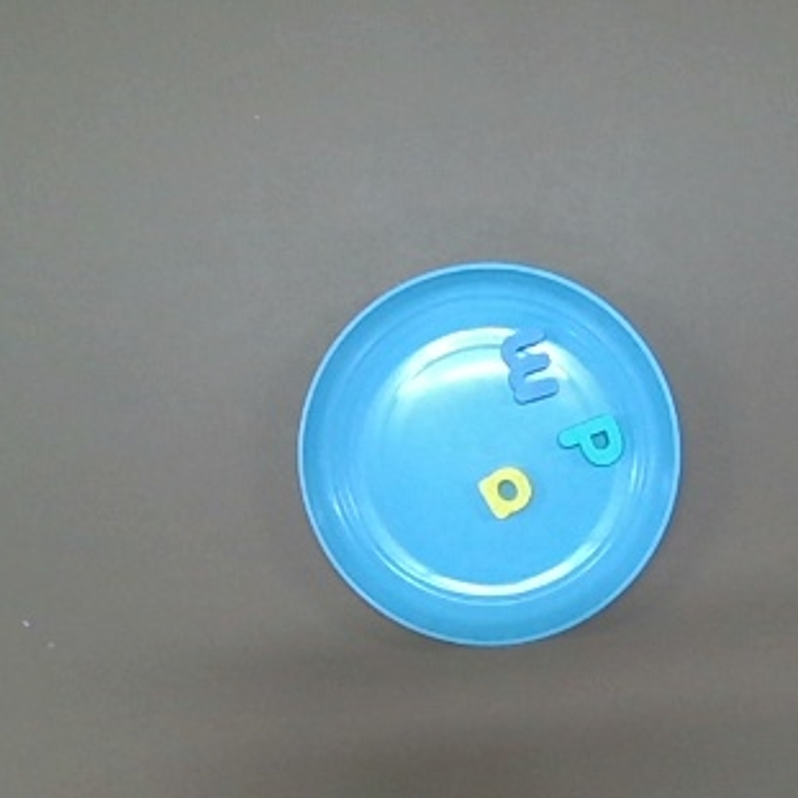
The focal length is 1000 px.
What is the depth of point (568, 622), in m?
0.527
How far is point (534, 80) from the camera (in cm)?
51.4
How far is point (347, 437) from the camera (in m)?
0.525
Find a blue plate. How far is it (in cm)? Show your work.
Location: (486, 455)
Endpoints: (298, 454), (678, 454)
Size in the image = 678 - 298 = 380 px
Physical size ≈ 19.7 cm
Distance from the camera = focal length × physical size / size in the image = 1000 × 19.7 / 380 = 51.8 cm
